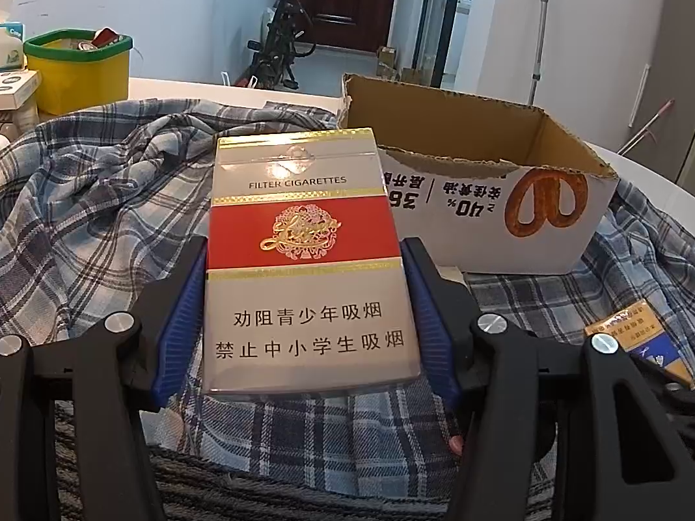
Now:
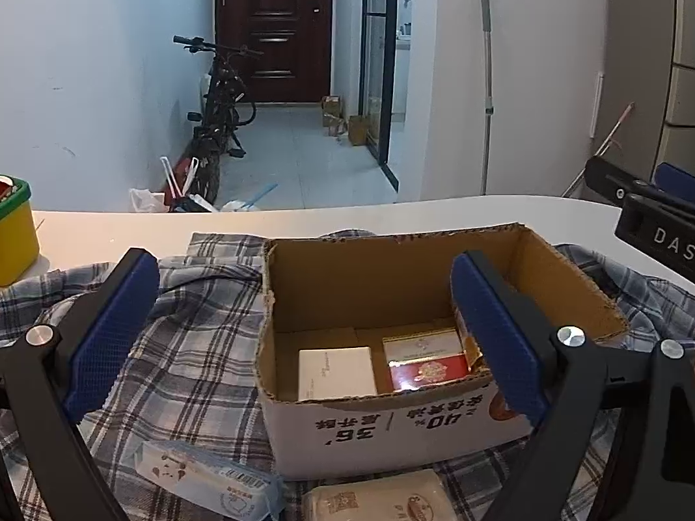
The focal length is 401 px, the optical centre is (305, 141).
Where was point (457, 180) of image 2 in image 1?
hidden
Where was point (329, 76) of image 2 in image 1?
[388, 28]
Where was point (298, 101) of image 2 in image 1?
[355, 49]
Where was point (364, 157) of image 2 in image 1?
hidden
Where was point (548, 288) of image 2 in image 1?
[559, 160]
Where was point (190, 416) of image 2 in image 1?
hidden
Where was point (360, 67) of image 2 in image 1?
[419, 24]
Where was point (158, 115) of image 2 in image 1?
[220, 38]
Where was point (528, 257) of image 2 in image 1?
[546, 136]
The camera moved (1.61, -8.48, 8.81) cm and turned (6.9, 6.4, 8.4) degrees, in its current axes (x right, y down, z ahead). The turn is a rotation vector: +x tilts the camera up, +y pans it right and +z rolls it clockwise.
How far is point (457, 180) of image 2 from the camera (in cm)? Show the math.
Match in image 1: hidden, so can't triangulate
Depth ≈ 162.8 cm
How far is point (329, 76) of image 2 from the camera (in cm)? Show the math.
Match in image 1: (388, 28)
Lens distortion: small
With the camera's turn undone = (388, 28) rotated by (-6.9, -6.4, -8.4) degrees = (328, 73)
Parallax in y = 73 - 76 = -3 px, too small to triangulate
Depth ≈ 415.7 cm
